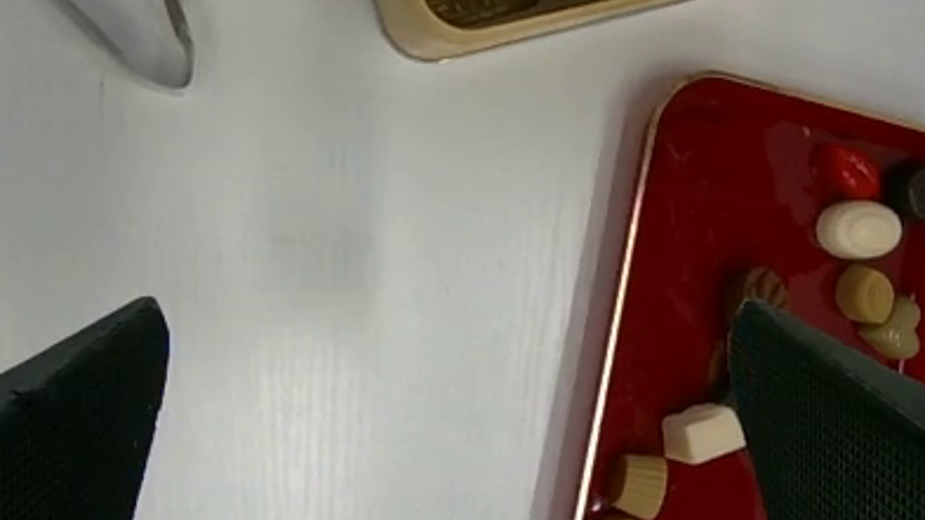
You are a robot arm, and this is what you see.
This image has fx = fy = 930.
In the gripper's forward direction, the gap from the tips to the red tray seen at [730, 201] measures 18 centimetres.
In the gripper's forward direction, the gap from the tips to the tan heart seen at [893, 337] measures 14 centimetres.
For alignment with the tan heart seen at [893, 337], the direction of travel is right.
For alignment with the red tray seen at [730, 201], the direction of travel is right.
